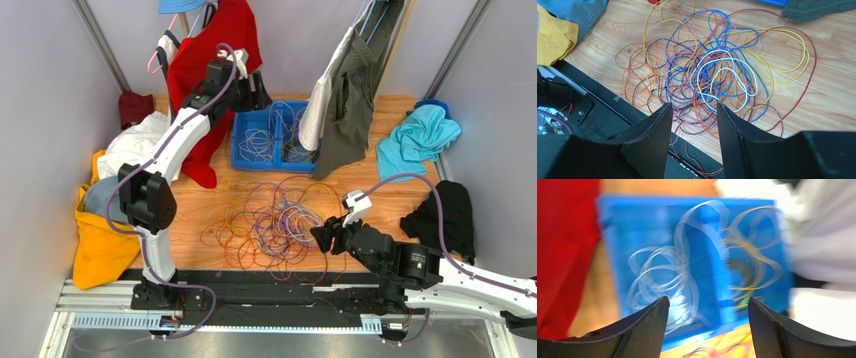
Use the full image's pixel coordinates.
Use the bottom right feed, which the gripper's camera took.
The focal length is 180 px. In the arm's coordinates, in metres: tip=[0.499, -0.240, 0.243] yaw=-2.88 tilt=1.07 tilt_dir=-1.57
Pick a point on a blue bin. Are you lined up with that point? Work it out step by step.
Blue bin: pixel (613, 241)
Spot straight below the gripper: (662, 302)
Error right in the picture: about -0.084 m
Error up in the picture: about 0.076 m
Picture right, in the arm's axes = (cos(yaw), sin(yaw)) = (cos(-2.88), sin(-2.88)) = (-0.966, -0.259)
Picture up, in the arm's axes = (-sin(yaw), cos(yaw)) = (0.259, -0.966)
Move = error right * picture right + error up * picture up = -0.084 * (-0.966, -0.259) + 0.076 * (0.259, -0.966) = (0.101, -0.052) m
Goal = tip + move = (0.499, -0.240) + (0.101, -0.052) = (0.600, -0.292) m
Distance to move = sqrt(0.101^2 + (-0.052)^2) = 0.114 m
Lined up (within 0.02 m)? 0.114 >= 0.02, so no
